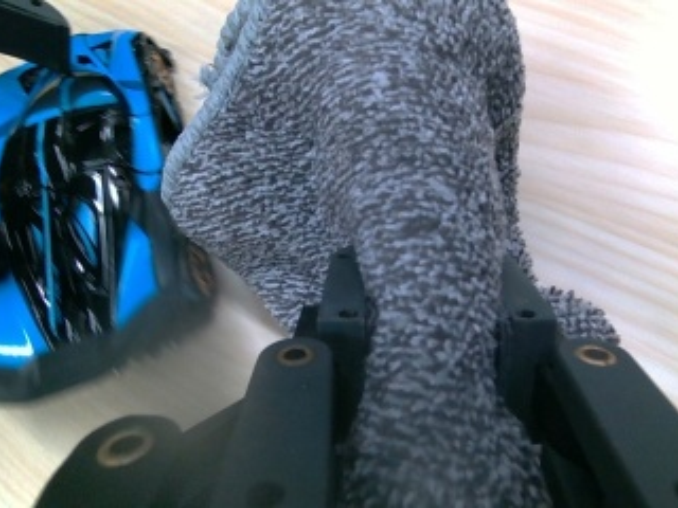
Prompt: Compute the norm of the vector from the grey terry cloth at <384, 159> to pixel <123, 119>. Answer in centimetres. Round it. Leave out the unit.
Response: 12

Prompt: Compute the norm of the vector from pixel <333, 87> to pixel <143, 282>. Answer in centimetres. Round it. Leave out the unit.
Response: 8

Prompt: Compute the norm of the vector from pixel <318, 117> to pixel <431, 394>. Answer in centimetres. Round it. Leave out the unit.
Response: 6

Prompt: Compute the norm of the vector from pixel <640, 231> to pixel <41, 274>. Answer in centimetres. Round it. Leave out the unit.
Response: 18

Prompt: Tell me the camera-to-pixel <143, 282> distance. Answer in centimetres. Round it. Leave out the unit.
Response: 13

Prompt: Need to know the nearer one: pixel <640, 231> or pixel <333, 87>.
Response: pixel <333, 87>

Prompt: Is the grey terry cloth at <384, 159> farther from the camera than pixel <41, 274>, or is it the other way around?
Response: pixel <41, 274>

